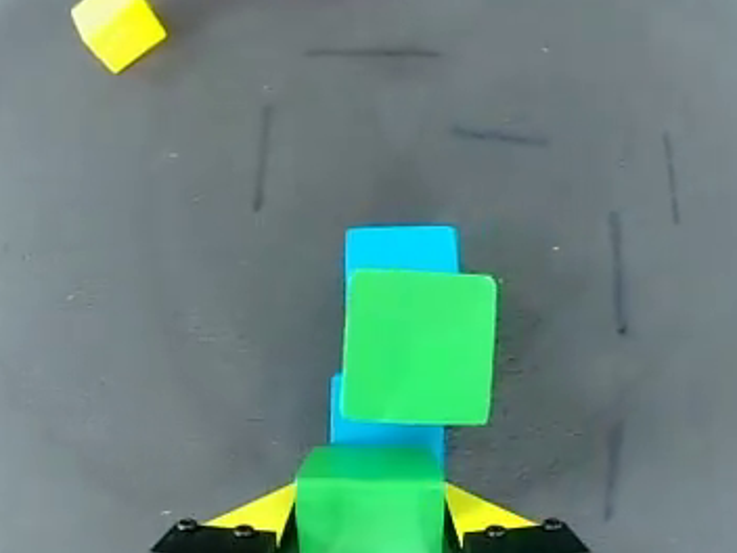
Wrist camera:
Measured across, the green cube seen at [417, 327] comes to 29 mm.
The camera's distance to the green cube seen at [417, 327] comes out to 86 mm.
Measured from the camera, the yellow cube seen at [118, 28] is 126 mm away.
